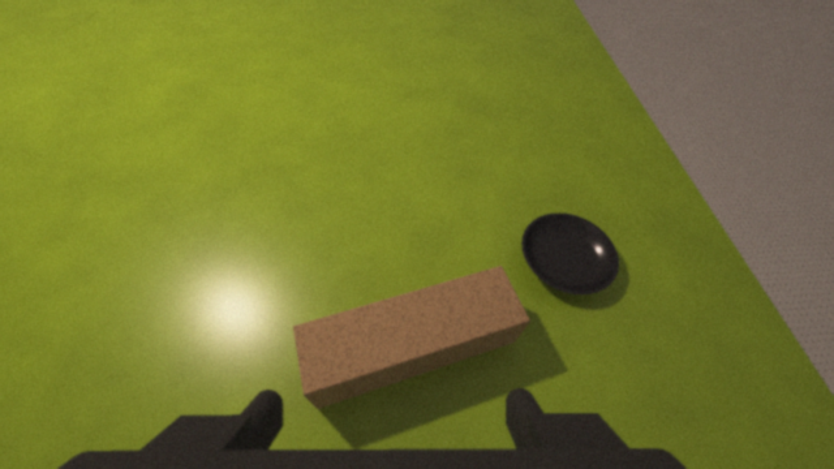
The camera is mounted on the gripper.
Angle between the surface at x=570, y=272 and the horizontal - 0 deg
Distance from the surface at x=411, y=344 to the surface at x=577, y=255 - 196 mm
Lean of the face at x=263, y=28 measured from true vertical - 90 deg
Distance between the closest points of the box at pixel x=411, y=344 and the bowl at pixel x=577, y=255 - 38 mm
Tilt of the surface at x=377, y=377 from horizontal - 89 deg
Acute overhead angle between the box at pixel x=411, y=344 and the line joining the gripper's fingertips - 18 deg
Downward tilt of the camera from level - 56 deg
